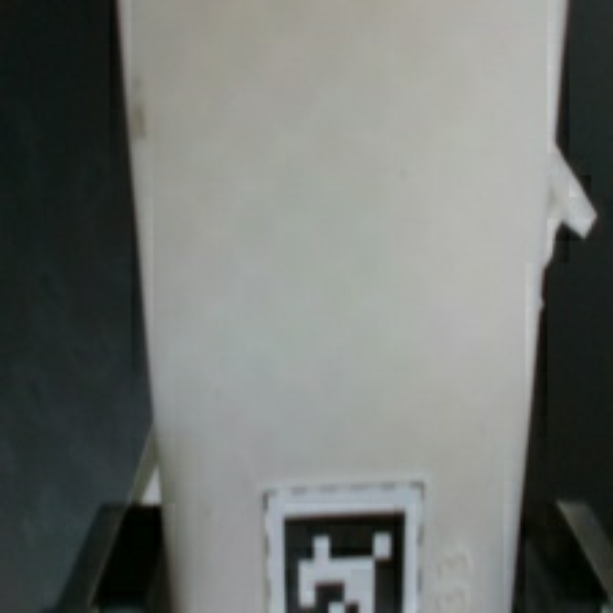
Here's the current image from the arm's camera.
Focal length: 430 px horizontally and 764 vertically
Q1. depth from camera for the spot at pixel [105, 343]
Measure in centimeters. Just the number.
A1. 23.9

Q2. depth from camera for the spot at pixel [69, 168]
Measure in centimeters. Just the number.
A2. 22.0

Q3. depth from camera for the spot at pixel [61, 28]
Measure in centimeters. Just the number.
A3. 20.7

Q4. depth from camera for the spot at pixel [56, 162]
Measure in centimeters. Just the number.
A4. 21.9

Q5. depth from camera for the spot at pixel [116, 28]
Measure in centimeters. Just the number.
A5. 20.9

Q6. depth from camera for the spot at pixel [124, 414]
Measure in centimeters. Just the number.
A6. 24.8

